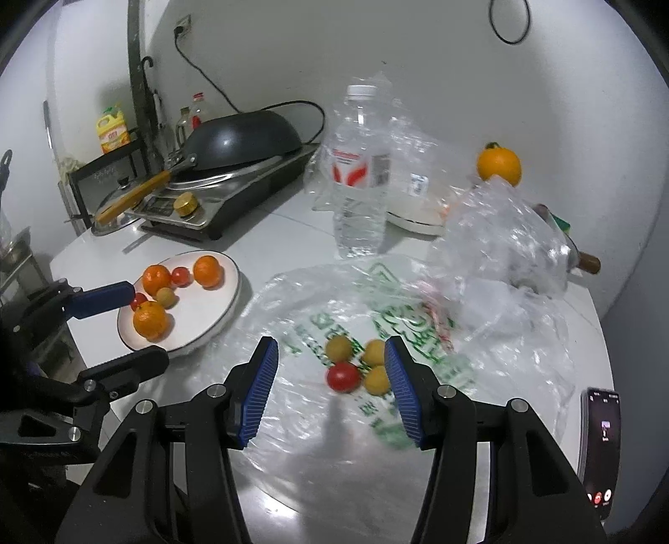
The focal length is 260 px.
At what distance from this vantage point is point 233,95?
643mm

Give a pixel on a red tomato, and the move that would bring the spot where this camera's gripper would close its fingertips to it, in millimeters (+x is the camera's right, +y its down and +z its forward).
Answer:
[343, 377], offset (9, 50, 74)

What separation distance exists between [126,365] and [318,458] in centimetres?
15.6

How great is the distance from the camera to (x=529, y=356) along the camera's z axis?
0.188m

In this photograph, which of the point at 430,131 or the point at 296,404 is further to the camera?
the point at 430,131

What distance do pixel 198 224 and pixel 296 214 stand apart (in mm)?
193

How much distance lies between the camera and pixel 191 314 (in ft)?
0.920

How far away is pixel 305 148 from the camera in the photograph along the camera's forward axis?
23.22 inches

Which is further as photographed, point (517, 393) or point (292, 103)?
point (292, 103)

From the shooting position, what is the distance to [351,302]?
0.925 ft

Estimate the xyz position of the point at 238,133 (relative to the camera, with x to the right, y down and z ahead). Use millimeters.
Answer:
(-191, -288, 451)

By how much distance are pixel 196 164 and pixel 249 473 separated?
1.738 ft

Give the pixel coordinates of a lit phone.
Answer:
[600, 444]

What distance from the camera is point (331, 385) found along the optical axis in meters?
0.205

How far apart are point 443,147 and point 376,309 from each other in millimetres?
262

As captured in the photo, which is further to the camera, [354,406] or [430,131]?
[430,131]

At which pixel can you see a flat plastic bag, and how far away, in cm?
[494, 335], 20.8 cm

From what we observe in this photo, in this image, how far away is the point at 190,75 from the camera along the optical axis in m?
0.635

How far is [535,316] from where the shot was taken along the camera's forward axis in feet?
0.619

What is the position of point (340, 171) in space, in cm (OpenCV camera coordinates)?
(1.1, -11.9, 28.4)
